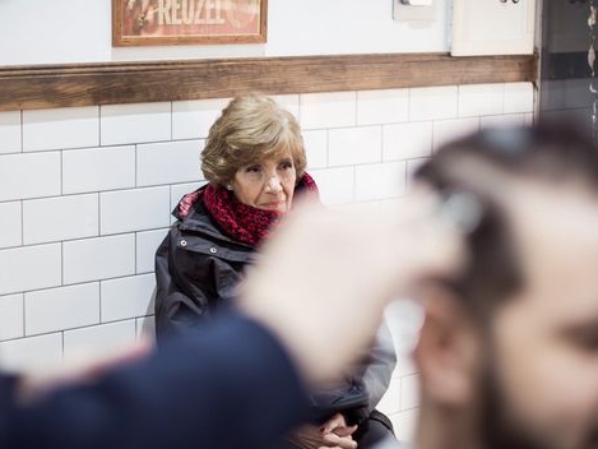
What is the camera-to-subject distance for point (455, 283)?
37.8 inches

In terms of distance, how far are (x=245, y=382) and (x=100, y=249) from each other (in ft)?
10.2

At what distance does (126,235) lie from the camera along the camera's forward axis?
389cm

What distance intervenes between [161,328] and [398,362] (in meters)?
1.20

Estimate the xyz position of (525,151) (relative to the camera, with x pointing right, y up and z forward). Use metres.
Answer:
(0.18, 0.06, 1.01)

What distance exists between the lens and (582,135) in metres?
1.04

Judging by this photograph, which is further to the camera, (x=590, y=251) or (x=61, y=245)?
(x=61, y=245)

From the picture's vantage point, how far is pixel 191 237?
12.4ft

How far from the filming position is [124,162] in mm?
3830

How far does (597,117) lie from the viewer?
211 inches

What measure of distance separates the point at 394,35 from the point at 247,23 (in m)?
0.67

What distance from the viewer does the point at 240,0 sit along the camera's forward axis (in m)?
4.05

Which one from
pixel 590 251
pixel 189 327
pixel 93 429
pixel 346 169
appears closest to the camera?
pixel 93 429

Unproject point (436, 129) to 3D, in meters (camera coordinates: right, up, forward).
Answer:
(0.50, 0.34, 4.71)

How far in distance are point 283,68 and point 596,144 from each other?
3191 mm

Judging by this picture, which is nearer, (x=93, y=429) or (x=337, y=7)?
(x=93, y=429)

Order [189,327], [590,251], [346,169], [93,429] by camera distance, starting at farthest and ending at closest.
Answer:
[346,169] → [189,327] → [590,251] → [93,429]

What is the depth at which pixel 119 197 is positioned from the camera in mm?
3842

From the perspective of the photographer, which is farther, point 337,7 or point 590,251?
point 337,7

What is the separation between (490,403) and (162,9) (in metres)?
3.00

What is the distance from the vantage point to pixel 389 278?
80cm

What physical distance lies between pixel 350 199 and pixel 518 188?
351 cm

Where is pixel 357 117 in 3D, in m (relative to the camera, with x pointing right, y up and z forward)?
(0.20, 0.36, 4.44)
